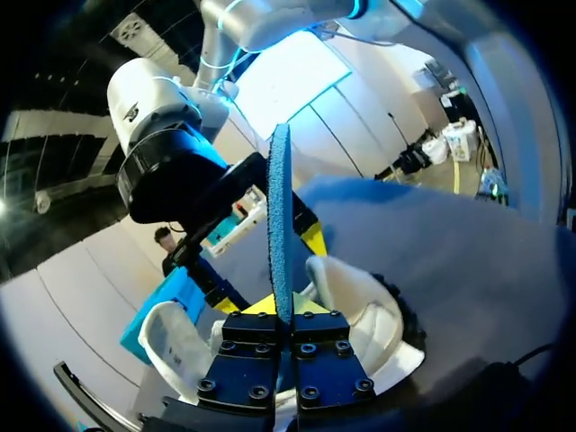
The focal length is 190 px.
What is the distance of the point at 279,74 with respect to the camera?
49.26 inches

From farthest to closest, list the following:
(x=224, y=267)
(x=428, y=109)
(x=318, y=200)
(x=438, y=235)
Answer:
(x=428, y=109) > (x=224, y=267) > (x=318, y=200) > (x=438, y=235)

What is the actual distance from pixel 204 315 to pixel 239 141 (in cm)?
207.6

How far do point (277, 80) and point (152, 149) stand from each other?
1.668 meters

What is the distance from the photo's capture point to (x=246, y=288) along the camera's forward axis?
448mm

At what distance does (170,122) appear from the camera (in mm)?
140

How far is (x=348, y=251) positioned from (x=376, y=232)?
0.056 meters

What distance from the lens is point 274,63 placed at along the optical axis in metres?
1.188

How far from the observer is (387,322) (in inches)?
3.44

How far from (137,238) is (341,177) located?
272.9 cm

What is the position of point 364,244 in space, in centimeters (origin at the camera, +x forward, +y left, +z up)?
(28.5, -12.4, -3.8)

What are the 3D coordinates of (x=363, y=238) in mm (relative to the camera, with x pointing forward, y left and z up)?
(298, -127, -30)

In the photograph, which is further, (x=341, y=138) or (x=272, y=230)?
(x=341, y=138)

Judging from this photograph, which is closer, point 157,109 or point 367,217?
point 157,109

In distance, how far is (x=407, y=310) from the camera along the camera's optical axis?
0.146 meters

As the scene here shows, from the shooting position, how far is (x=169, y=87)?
0.140 metres

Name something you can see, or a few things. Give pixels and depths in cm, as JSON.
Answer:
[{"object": "shoe", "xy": [364, 301], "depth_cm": 8.8}, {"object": "insole", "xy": [280, 217], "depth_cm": 6.5}]

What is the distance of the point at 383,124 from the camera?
1.918 meters
